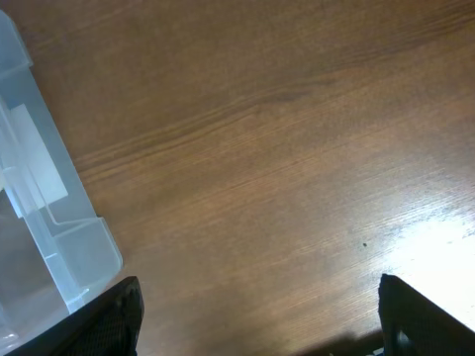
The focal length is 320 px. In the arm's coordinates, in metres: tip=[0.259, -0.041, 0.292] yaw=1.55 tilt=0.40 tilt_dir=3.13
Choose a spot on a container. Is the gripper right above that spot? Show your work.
Container: pixel (31, 260)
Spot straight below the gripper: (255, 198)
Gap right in the image ≈ -0.283 m
Gap up in the image ≈ -0.081 m
Image right, in the arm's axes = (cos(yaw), sin(yaw)) = (cos(1.55), sin(1.55)) = (0.021, 1.000)
Image up, in the arm's axes = (-sin(yaw), cos(yaw)) = (-1.000, 0.021)
Move = gap right × image right + gap up × image up = -0.283 × (0.021, 1.000) + (-0.081) × (-1.000, 0.021) = (0.075, -0.285) m
Goal = tip + move = (0.259, -0.041) + (0.075, -0.285) = (0.334, -0.326) m
Distance to move = √(0.075² + (-0.285)²) = 0.295 m
Lined up (within 0.02 m)? 0.295 ≥ 0.02, so no
